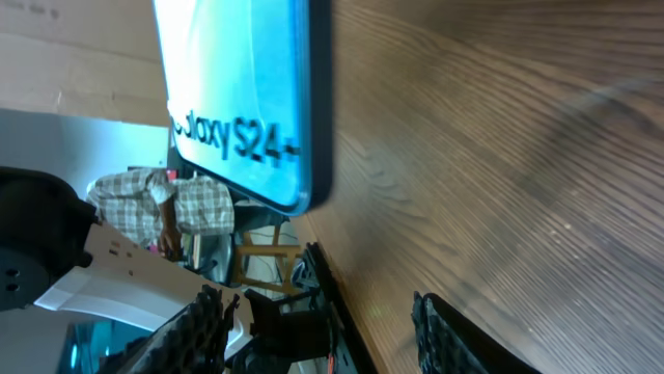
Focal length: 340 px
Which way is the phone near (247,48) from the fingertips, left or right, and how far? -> 1.6 cm to the left
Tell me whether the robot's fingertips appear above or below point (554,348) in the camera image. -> above
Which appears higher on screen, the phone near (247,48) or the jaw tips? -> the phone near (247,48)
